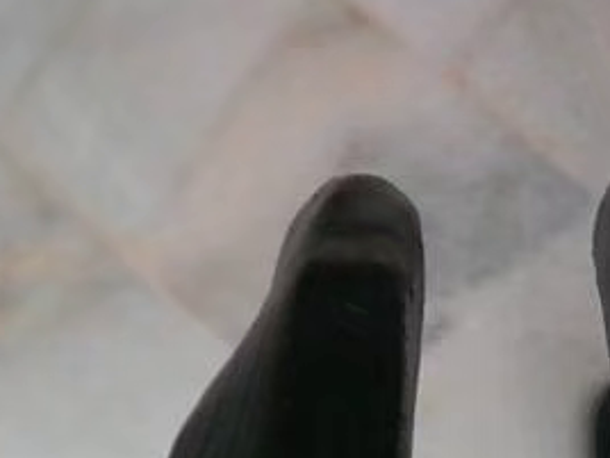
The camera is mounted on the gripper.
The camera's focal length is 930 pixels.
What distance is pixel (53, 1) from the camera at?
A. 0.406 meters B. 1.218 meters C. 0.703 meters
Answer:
C. 0.703 meters
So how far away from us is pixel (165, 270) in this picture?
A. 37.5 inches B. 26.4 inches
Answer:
B. 26.4 inches
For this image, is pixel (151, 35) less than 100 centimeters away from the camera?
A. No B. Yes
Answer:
B. Yes
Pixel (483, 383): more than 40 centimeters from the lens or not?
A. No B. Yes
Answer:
B. Yes
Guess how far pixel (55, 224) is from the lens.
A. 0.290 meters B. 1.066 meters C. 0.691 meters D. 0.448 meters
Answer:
C. 0.691 meters
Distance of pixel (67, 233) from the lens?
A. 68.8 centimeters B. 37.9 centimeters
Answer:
A. 68.8 centimeters
